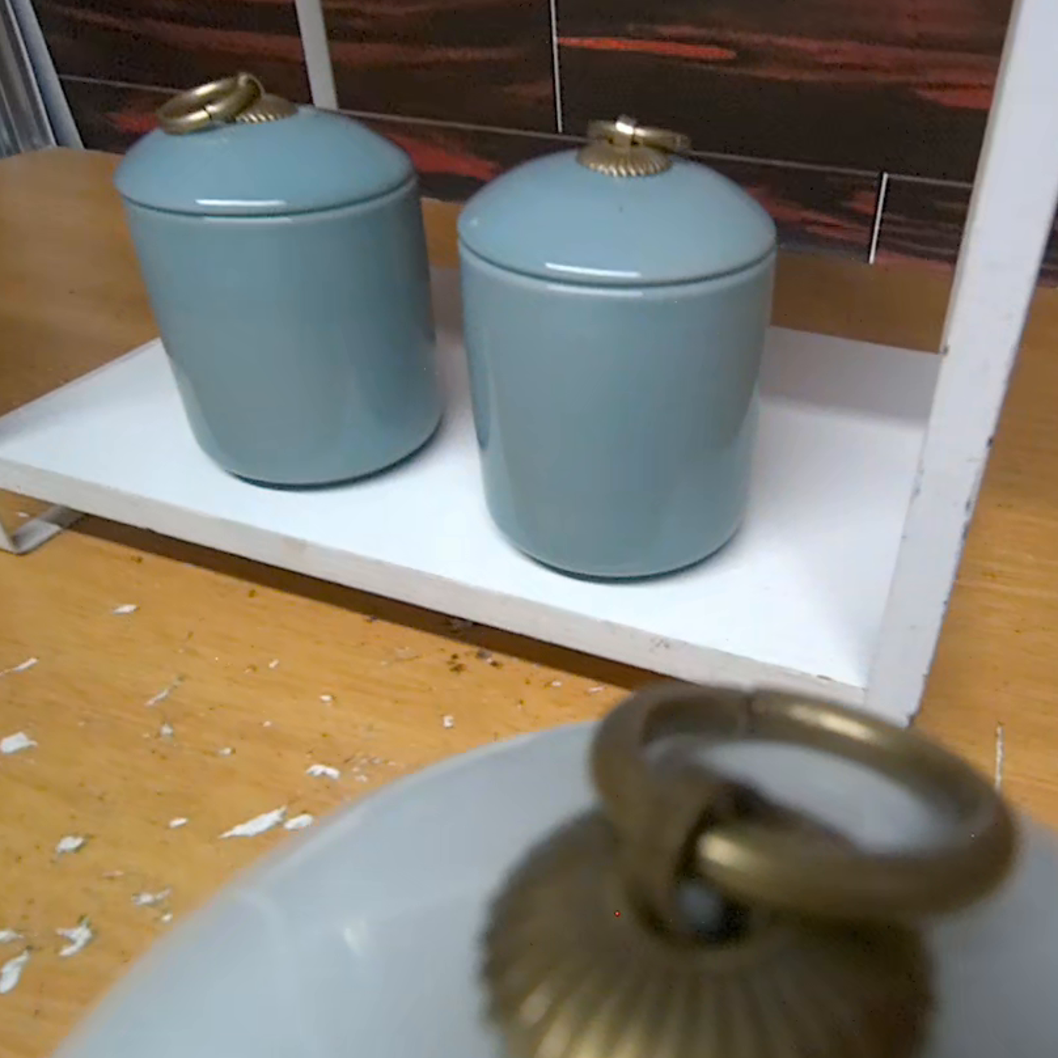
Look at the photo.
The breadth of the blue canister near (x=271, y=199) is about 2.9in.
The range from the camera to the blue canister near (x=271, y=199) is 8.6in.
